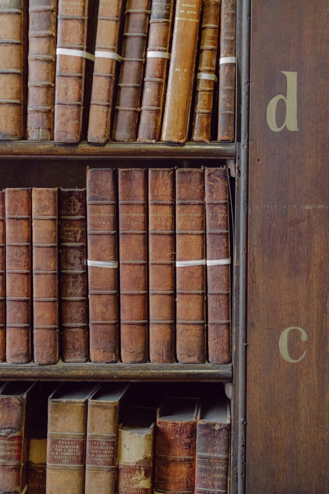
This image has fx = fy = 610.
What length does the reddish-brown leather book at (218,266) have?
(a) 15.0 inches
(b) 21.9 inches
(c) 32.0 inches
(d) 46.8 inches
a
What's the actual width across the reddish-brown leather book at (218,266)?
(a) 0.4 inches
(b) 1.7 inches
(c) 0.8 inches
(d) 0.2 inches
b
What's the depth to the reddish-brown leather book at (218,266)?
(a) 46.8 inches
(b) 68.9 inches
a
